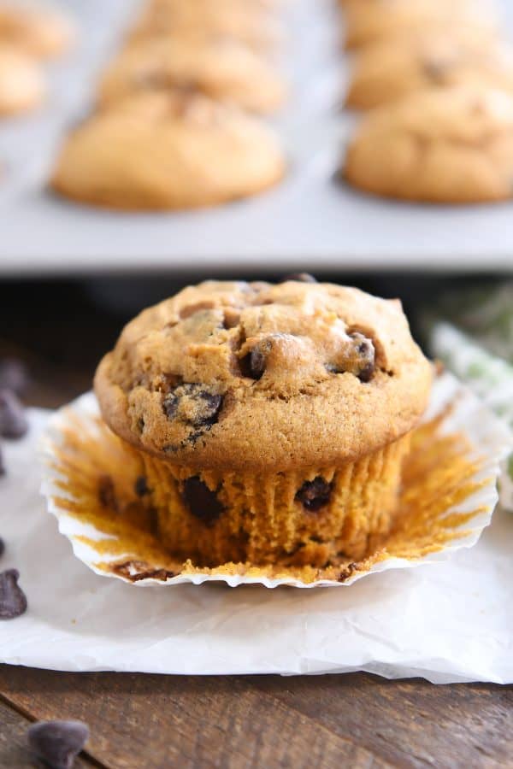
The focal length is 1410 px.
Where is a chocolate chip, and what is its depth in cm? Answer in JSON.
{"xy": [193, 405], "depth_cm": 29.6}
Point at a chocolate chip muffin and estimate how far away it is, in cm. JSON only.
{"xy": [267, 417], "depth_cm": 29.3}
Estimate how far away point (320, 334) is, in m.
0.30
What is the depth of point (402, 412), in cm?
30.5
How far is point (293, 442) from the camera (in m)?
0.29
